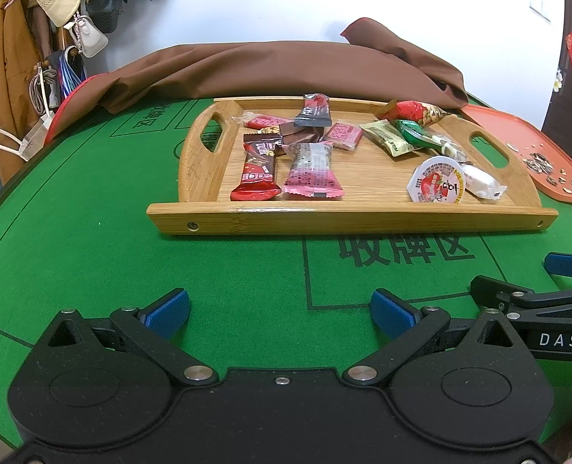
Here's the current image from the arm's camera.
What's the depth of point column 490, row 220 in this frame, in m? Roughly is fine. Around 0.19m
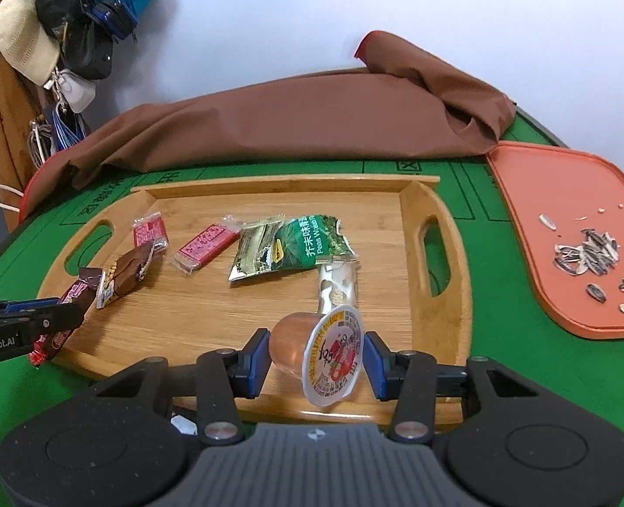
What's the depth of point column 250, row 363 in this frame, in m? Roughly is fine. Around 0.10m
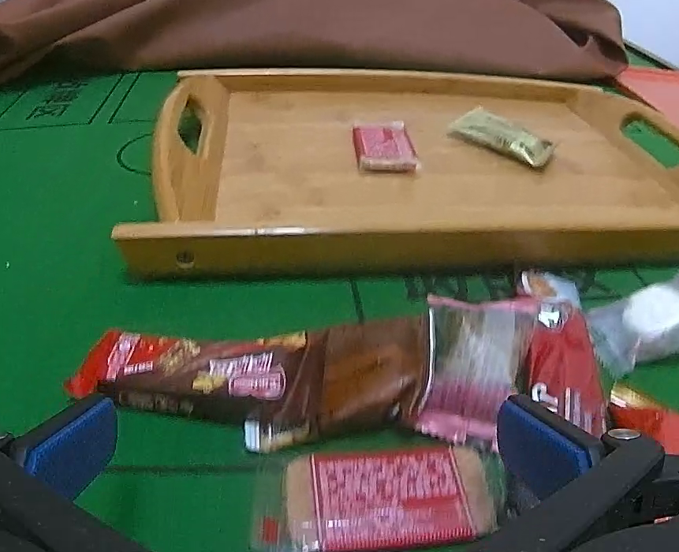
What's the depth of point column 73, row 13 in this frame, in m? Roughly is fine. Around 0.48m
